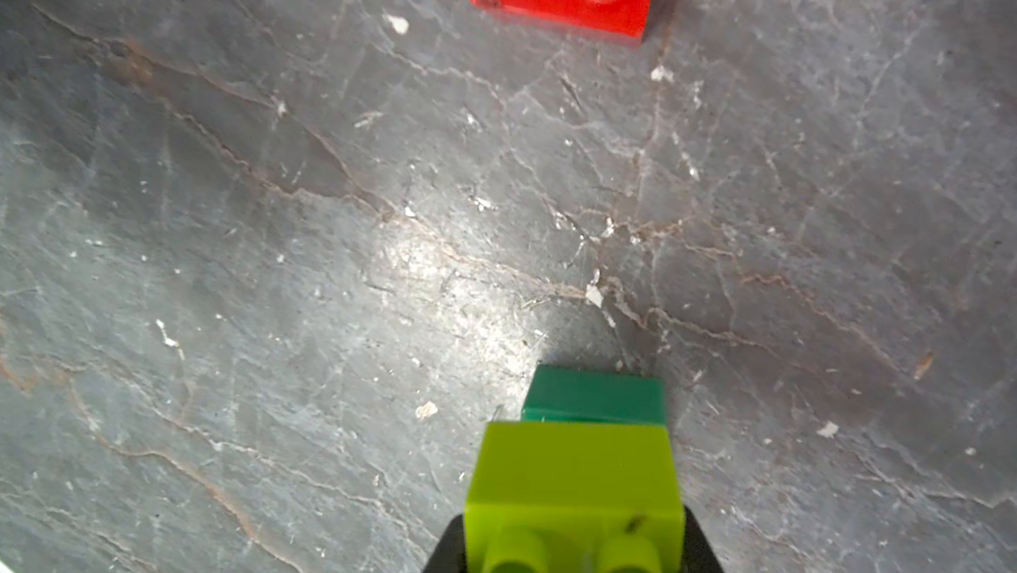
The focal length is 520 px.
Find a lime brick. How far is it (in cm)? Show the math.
Position in the image: (574, 509)
Endpoints: (466, 551), (681, 558)
Size in the image = √((681 - 466)² + (558 - 551)²) = 215 px
Actual size ≈ 3.2 cm
Depth = focal length · actual size / size in the image = 520 · 3.2 / 215 = 7.7 cm
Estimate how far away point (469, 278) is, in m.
0.125
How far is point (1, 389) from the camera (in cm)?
15.4
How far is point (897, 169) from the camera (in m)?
0.108
